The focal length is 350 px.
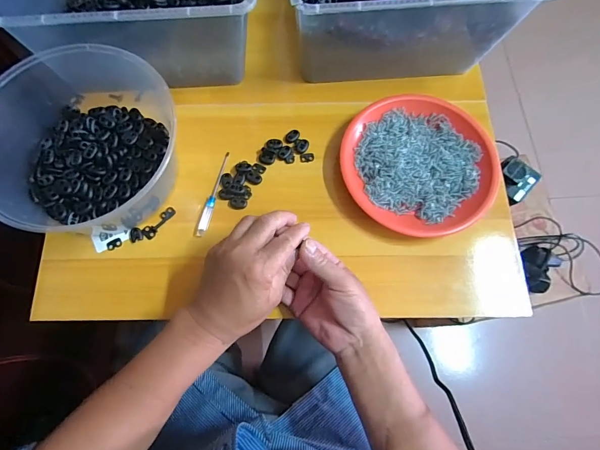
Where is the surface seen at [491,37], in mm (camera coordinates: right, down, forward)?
(241, -239, 469)

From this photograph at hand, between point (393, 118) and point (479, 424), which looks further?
point (479, 424)

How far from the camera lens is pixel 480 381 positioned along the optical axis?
88.4cm

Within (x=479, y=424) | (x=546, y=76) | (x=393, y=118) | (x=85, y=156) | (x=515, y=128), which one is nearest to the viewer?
(x=85, y=156)

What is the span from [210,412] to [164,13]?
478mm

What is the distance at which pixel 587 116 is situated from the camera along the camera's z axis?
1.670 metres

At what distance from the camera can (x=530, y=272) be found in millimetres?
663

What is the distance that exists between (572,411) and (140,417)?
1.017 metres

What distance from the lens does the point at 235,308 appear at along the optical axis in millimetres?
323

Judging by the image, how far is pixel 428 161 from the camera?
46.7cm

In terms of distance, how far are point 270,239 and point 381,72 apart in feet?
1.016

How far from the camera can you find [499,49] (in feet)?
3.611

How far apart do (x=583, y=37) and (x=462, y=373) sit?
1644 millimetres

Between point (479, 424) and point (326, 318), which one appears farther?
point (479, 424)

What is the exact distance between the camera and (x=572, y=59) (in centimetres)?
171.1

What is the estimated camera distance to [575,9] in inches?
63.81

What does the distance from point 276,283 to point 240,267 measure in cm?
4.7

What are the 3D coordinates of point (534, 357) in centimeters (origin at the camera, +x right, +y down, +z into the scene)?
(55.6, 31.7, 88.0)

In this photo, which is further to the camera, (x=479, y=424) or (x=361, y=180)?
(x=479, y=424)

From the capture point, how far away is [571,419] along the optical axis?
87.8 centimetres

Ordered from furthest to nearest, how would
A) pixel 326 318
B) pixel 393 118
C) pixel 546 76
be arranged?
pixel 546 76 → pixel 393 118 → pixel 326 318

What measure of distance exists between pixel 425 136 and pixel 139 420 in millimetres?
464

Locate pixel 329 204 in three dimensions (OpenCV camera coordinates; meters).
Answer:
(0.036, -0.026, 0.463)
